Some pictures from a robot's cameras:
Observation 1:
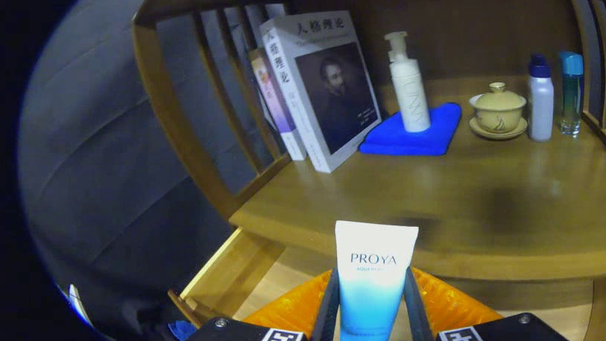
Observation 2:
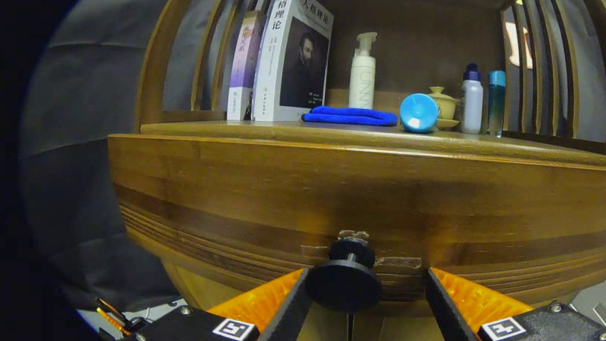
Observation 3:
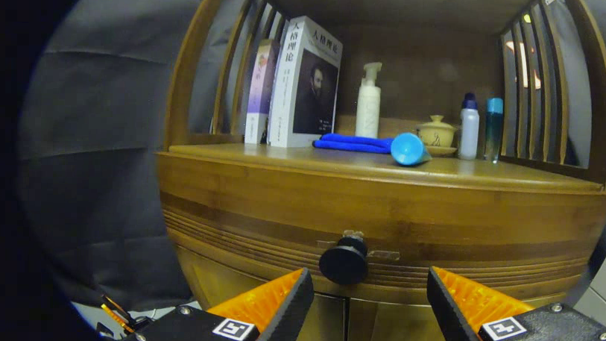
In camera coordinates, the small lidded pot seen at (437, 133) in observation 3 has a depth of 37.4 cm.
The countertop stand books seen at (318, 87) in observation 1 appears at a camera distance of 32.8 cm.
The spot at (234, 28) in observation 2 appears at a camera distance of 36.1 cm.
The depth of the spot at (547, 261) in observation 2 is 10.4 cm.
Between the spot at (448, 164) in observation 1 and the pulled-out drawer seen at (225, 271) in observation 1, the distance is 35.9 cm.
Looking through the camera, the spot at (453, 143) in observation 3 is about 38.7 cm away.
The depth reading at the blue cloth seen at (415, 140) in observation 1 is 32.0 cm.
